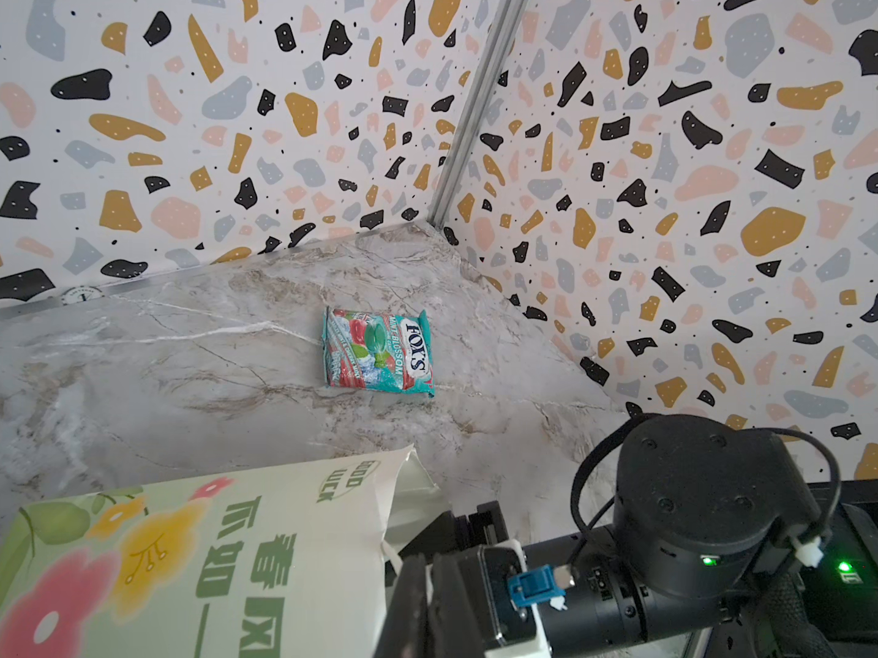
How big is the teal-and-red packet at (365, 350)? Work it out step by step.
Real span ≈ 13.8 cm
Edges: (324, 349), (429, 353)
Apparent span = √((429 - 324)² + (353 - 349)²) = 105 px
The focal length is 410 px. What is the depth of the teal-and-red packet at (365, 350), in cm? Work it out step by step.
Distance from the camera = focal length × real span / apparent span = 410 × 13.8 / 105 = 53.9 cm
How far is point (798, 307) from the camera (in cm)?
55.6
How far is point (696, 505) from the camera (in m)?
0.16
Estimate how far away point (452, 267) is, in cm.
77.5
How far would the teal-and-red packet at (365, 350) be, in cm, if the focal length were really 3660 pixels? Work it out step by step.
Distance from the camera = focal length × real span / apparent span = 3660 × 13.8 / 105 = 481.0 cm
